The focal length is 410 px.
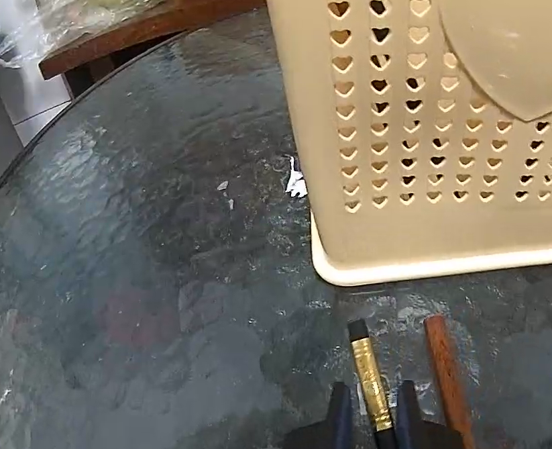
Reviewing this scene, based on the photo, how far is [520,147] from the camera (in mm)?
106

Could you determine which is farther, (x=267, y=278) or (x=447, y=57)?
(x=267, y=278)

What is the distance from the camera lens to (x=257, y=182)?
0.709 feet

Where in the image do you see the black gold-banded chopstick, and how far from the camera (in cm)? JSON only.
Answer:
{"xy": [367, 374], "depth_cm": 12.7}

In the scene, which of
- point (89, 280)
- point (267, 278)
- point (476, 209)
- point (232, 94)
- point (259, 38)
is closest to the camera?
point (476, 209)

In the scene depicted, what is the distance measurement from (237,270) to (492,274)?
0.348 ft

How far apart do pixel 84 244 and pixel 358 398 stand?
0.556ft

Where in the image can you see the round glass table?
[123,266]

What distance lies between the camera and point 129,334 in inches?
6.50

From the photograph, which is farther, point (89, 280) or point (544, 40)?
point (89, 280)

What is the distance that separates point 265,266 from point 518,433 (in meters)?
0.118

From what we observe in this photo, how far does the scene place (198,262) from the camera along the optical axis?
0.184 metres

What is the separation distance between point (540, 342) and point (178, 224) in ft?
0.565

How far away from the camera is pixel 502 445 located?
0.329ft

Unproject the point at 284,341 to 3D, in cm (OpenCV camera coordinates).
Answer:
(0.2, 4.3, 14.7)

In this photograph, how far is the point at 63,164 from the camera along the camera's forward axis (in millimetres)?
290

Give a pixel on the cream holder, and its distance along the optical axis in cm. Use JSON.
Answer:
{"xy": [485, 72], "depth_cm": 8.9}

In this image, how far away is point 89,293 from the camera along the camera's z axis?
18.8 centimetres

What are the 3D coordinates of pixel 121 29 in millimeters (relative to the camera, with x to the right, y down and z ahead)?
(-269, -322, 594)

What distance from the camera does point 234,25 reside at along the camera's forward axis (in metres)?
0.450
